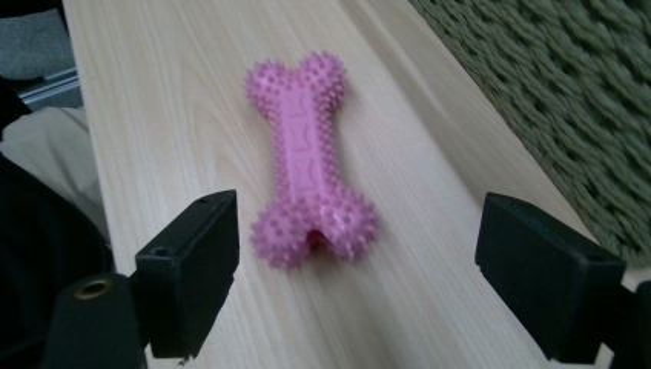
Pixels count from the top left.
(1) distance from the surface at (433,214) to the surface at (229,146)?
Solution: 4.8 inches
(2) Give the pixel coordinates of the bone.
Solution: (307,163)
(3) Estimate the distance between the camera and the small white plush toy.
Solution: I can't tell, because I don't see any small white plush toy.
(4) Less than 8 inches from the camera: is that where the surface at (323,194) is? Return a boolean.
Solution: True
